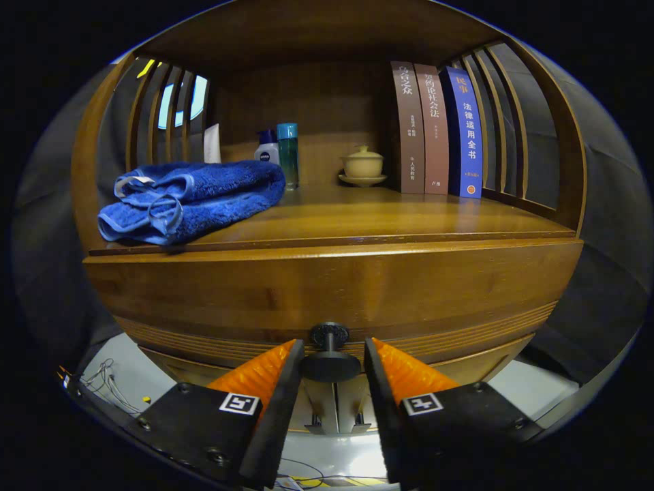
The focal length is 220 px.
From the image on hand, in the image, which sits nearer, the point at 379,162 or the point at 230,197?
the point at 230,197

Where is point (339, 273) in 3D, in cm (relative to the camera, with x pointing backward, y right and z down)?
(-11.8, 0.7, 1.7)

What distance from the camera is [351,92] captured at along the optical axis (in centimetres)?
35.7

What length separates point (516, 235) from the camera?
0.122 metres

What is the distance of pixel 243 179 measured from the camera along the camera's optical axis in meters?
0.194

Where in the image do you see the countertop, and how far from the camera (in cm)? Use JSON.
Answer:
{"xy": [385, 215], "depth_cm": 17.4}

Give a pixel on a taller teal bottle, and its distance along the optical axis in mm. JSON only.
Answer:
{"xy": [287, 154], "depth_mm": 349}

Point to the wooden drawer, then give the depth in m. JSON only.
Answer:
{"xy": [332, 299], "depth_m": 0.123}

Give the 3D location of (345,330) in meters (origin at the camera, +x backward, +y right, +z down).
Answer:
(-0.127, 0.011, 0.059)

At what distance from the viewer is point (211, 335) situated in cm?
13.9

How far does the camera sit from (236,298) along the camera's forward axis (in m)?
0.125

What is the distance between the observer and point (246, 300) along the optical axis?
0.410ft

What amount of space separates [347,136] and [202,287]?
16.29 inches

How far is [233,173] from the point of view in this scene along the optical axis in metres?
0.186

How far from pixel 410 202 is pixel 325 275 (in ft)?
0.527

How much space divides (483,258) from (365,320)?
87 mm

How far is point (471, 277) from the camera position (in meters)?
0.118

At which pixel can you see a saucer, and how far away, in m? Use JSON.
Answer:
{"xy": [363, 181], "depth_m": 0.349}

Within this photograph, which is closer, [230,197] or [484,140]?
[230,197]

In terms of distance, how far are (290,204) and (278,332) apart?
158 mm

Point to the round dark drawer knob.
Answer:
(330, 350)

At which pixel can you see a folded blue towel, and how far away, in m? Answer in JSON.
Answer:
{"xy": [192, 197], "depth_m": 0.146}

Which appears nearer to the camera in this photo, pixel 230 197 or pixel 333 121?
pixel 230 197
